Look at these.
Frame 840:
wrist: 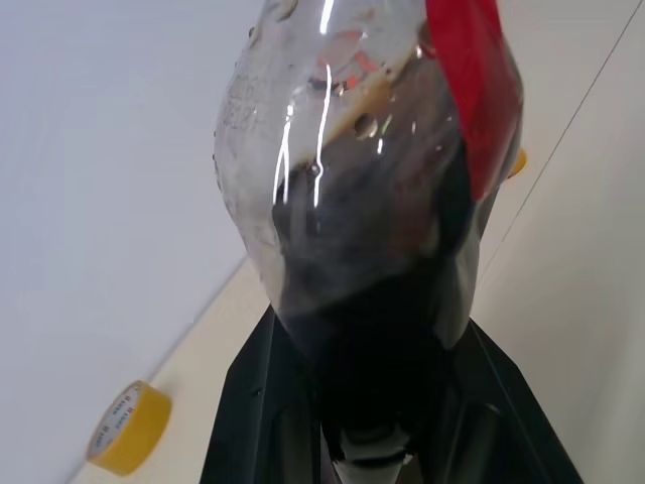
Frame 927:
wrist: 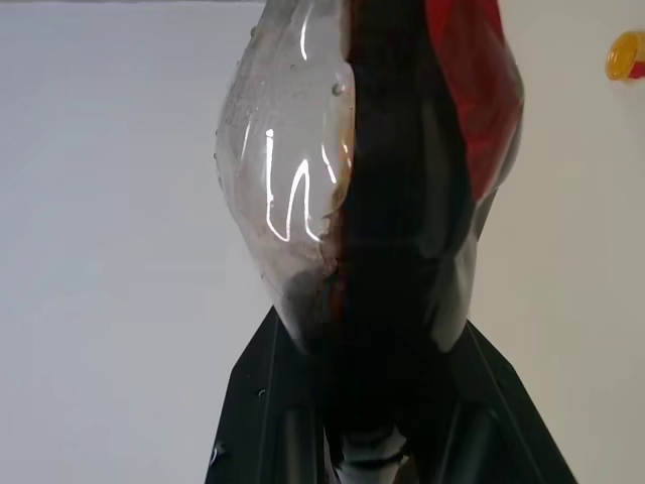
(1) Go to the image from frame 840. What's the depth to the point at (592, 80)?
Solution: 34 cm
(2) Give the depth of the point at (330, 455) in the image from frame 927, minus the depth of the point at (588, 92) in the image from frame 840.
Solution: -26 cm
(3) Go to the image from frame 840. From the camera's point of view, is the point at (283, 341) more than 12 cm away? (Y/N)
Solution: N
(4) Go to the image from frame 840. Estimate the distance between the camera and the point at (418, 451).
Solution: 7 cm
